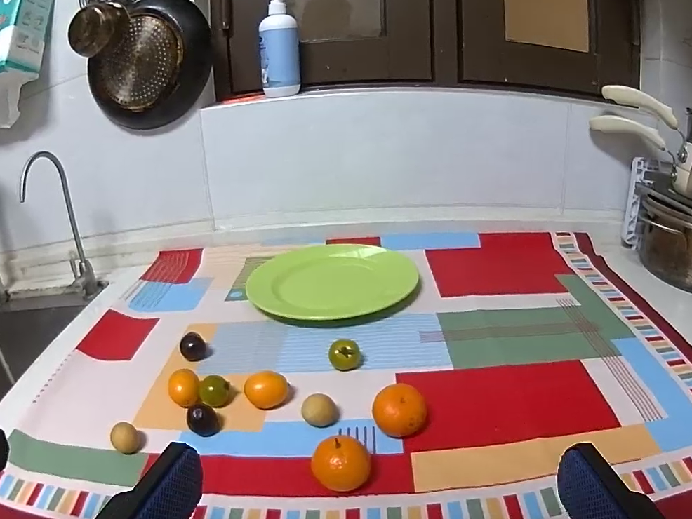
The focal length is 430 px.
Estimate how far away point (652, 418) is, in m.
0.320
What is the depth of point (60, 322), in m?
0.593
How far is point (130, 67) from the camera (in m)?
0.484
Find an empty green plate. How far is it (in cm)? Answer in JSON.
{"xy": [331, 281], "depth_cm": 56.3}
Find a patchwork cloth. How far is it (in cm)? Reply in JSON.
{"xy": [508, 388], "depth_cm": 37.1}
